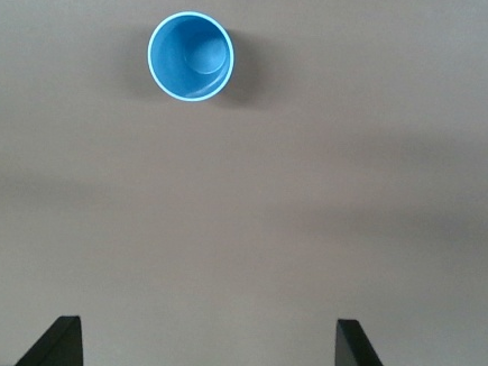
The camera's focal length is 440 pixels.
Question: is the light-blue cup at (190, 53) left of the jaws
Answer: Yes.

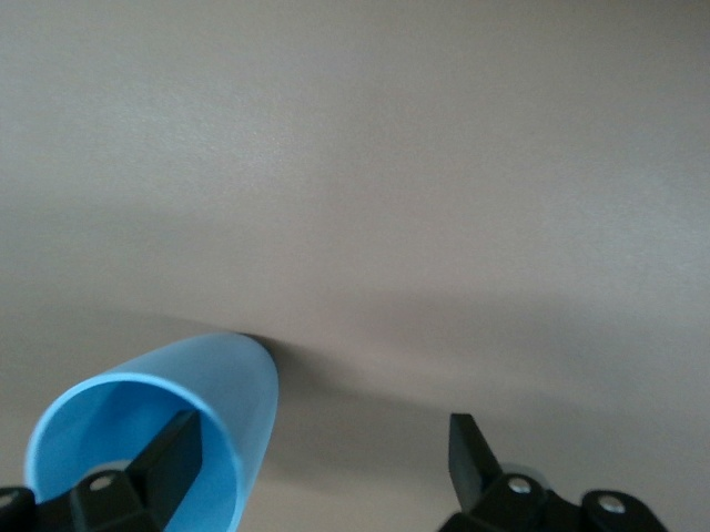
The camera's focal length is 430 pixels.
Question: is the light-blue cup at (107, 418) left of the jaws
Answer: Yes.

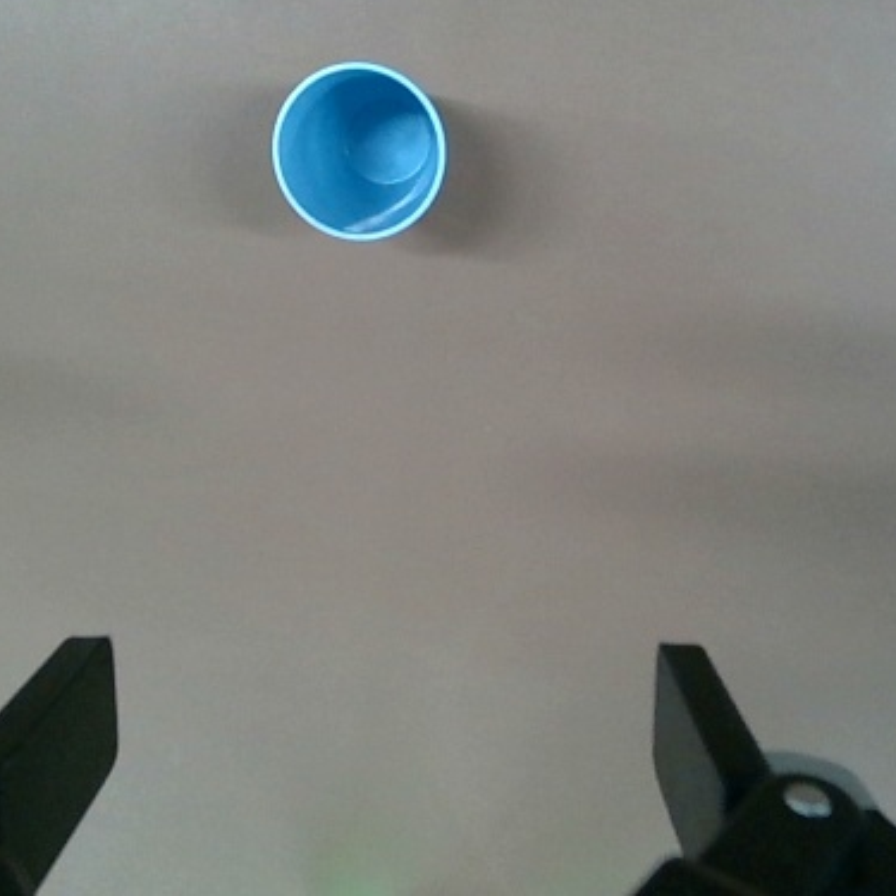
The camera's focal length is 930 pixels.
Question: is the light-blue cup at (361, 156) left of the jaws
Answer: Yes.

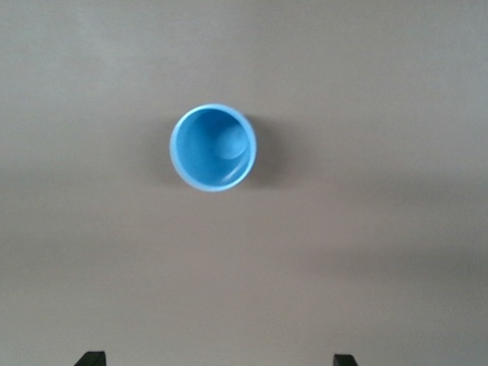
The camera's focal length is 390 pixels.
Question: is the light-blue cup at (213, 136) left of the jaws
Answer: Yes.

